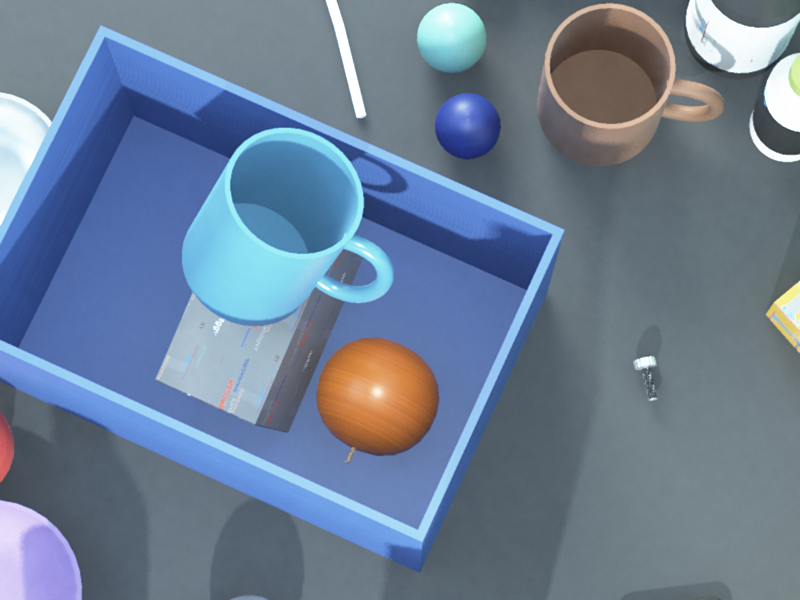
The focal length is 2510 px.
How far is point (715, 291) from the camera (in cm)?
163.0
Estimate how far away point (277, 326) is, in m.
1.534
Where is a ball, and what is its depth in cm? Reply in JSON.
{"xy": [451, 38], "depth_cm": 161.9}
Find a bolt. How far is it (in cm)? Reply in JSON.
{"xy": [647, 375], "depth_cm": 160.8}
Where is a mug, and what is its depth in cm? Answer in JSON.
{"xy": [288, 214], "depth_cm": 152.7}
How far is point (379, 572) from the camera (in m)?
1.591
